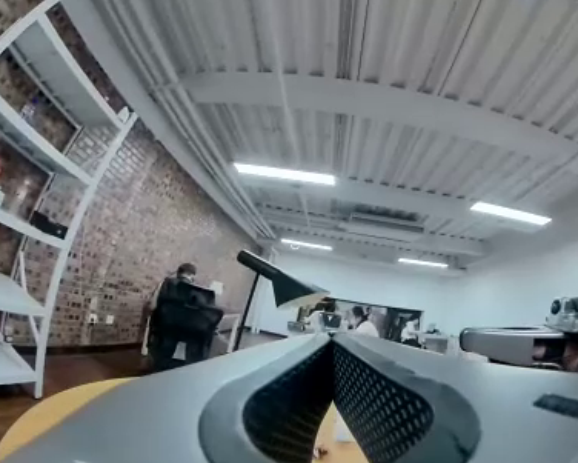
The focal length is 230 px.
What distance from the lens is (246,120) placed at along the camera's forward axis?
2.646 meters

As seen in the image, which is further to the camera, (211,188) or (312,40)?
(211,188)

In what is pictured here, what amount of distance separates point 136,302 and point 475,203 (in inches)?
155.48

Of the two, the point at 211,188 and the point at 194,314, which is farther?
the point at 211,188

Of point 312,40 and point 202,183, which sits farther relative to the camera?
point 202,183

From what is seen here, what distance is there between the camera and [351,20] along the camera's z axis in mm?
1257

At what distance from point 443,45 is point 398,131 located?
1.029 m

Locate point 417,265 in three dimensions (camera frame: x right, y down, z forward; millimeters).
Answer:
(3052, 865, 5054)

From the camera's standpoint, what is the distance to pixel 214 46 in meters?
1.760

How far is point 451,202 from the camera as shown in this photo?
2912 mm

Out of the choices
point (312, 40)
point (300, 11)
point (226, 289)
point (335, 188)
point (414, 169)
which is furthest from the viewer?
point (226, 289)

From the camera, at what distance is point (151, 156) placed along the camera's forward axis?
2.393 meters

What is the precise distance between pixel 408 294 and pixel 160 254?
5.012 m

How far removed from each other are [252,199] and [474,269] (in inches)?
207.97

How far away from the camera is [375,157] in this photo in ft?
8.693

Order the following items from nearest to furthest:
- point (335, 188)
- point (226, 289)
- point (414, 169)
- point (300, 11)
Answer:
point (300, 11) → point (414, 169) → point (335, 188) → point (226, 289)

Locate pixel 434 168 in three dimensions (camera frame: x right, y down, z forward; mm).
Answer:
(1801, -786, 2488)

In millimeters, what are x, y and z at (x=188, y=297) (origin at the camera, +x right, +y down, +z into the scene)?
(-741, 483, 1674)

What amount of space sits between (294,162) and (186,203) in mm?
1603

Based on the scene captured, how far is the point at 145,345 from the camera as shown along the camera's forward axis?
2471mm

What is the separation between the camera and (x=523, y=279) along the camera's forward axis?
2791mm

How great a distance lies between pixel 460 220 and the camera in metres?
3.536

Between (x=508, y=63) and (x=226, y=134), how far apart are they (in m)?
3.177
